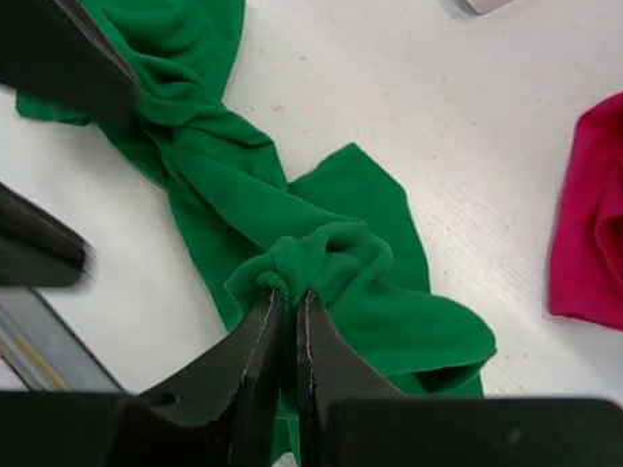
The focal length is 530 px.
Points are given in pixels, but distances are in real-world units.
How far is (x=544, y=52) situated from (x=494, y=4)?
0.169 ft

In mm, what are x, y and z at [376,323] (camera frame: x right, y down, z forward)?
(20, 28, 163)

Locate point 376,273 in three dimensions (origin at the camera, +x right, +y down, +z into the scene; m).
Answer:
(0.021, 0.013, 0.172)

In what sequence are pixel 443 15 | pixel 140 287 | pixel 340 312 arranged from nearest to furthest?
pixel 340 312
pixel 140 287
pixel 443 15

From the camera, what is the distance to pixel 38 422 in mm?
33

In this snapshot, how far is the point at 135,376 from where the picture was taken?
33.2 cm

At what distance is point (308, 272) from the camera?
0.147m

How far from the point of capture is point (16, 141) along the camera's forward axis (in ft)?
1.239

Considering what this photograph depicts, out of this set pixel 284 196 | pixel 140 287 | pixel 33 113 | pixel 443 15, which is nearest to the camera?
pixel 284 196

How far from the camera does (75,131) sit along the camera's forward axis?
0.379 metres

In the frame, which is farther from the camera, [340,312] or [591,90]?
[591,90]

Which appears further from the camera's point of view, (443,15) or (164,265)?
(443,15)

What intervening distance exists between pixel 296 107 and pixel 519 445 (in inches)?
14.38

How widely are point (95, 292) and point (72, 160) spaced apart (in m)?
0.097

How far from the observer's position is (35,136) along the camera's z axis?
1.243 ft

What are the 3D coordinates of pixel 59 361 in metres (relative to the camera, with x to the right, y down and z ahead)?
(-0.162, 0.083, 0.339)

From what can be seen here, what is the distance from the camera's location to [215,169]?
0.322 metres

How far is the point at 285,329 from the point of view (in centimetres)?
11.2

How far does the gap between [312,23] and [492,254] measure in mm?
214

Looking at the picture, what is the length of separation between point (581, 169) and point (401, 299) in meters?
0.253

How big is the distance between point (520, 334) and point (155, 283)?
23.9 cm

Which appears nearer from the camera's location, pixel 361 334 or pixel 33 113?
pixel 361 334

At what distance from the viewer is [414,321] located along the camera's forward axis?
16.9 centimetres
